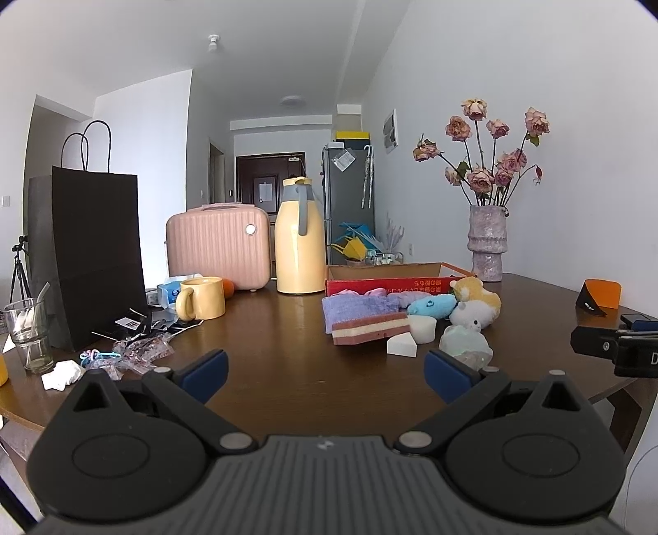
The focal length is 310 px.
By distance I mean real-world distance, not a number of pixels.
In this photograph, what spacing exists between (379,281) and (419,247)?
62.36 inches

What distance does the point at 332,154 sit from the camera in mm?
3255

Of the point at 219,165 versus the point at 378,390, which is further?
the point at 219,165

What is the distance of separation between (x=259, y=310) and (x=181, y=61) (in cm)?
307.4

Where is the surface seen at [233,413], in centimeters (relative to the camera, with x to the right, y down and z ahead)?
(-9.8, 14.2, 28.6)

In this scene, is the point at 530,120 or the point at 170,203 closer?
the point at 530,120

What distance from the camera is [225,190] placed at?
4.363 m

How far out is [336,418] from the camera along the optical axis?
281mm

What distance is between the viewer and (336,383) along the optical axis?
1.153 ft

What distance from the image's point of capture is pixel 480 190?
0.740 meters

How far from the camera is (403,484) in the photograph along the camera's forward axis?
4.5 centimetres

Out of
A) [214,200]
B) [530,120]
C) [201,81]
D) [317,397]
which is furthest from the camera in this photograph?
[214,200]

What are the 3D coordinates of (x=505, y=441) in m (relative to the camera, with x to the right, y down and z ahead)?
(0.039, 0.037, 0.053)

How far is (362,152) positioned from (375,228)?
2.881 feet

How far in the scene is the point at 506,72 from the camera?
84.4 cm

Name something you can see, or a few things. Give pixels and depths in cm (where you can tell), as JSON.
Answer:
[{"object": "pink striped sponge", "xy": [370, 329], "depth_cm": 42.2}, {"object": "white plush", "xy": [473, 315], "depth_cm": 45.9}, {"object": "red cardboard box", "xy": [383, 284], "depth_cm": 60.7}, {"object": "yellow plush", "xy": [473, 288], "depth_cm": 51.3}, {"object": "purple cloth", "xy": [358, 309]}, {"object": "black paper bag", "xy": [95, 255], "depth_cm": 45.4}]

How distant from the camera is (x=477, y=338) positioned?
1.087ft

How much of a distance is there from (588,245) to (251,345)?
2.938ft
